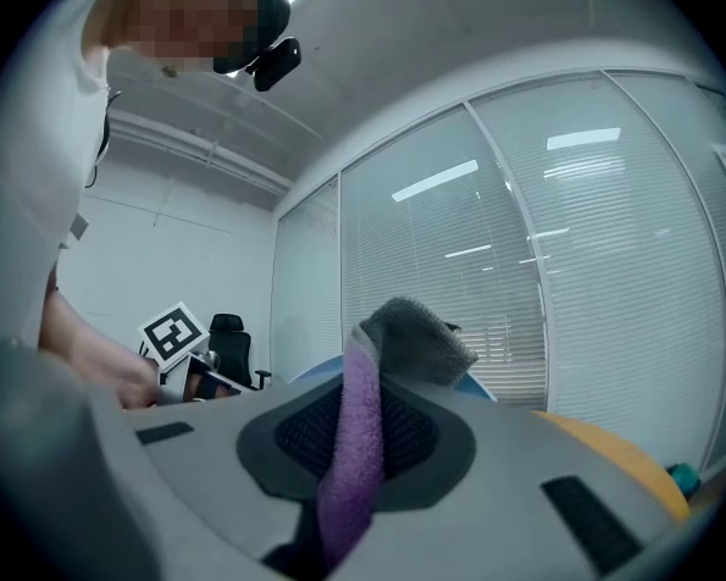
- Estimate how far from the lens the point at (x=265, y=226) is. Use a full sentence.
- As far as I can tell, the point at (x=265, y=226) is 80.0 in from the camera.
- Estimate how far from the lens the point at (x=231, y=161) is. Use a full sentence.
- As far as I can tell, the point at (x=231, y=161) is 54.9 in from the camera.
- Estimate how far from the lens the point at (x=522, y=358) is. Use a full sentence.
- As far as I can tell, the point at (x=522, y=358) is 21.7 in from the camera.
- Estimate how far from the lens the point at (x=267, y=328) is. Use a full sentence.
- As far as I can tell, the point at (x=267, y=328) is 71.0 in from the camera.
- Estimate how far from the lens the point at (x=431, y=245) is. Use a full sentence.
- As far as I can tell, the point at (x=431, y=245) is 33.6 in from the camera.
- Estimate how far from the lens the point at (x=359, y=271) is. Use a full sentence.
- As far as I can tell, the point at (x=359, y=271) is 44.5 in from the camera.
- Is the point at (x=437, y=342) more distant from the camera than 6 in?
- no
